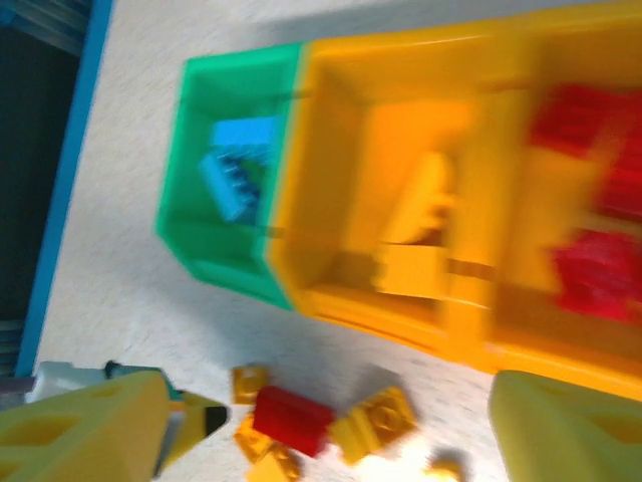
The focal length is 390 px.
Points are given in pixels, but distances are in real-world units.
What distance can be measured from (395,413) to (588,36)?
0.776 feet

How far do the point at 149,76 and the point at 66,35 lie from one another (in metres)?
0.21

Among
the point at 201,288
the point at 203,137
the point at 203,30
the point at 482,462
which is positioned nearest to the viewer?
the point at 482,462

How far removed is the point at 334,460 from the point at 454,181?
0.23m

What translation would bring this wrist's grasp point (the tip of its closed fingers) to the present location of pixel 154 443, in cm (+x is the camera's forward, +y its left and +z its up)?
(-0.5, 3.9, -1.0)

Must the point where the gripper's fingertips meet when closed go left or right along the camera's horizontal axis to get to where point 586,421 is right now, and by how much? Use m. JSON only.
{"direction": "right", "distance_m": 0.043}

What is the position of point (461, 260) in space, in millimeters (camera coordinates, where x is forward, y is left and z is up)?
(187, -66, -7)

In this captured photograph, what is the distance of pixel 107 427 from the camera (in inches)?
2.74

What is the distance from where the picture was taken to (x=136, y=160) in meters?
0.47

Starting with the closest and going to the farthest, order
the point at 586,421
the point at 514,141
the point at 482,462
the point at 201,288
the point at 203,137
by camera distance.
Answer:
1. the point at 586,421
2. the point at 514,141
3. the point at 482,462
4. the point at 203,137
5. the point at 201,288

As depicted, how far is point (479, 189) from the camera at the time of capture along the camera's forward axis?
18.5cm

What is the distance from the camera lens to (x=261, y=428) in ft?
1.02

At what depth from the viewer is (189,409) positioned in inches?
11.06

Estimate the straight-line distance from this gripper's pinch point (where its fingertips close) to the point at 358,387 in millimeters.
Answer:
216

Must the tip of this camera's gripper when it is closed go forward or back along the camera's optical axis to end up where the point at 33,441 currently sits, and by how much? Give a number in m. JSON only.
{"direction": "back", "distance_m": 0.022}

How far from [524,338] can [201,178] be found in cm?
26.6

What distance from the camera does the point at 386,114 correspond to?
29.7cm

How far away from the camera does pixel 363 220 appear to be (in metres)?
0.30

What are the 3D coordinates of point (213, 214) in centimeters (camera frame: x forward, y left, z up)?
(34.8, 9.7, 2.7)

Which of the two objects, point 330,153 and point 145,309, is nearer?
point 330,153

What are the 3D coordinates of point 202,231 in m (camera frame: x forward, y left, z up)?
(0.342, 0.105, 0.012)

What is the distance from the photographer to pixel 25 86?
1.765 ft

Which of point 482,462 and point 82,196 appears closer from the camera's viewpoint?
point 482,462

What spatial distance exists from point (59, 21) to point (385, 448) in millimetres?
675

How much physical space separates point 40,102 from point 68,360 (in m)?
0.37

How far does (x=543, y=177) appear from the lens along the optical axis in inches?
9.37

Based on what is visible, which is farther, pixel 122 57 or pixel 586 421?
pixel 122 57
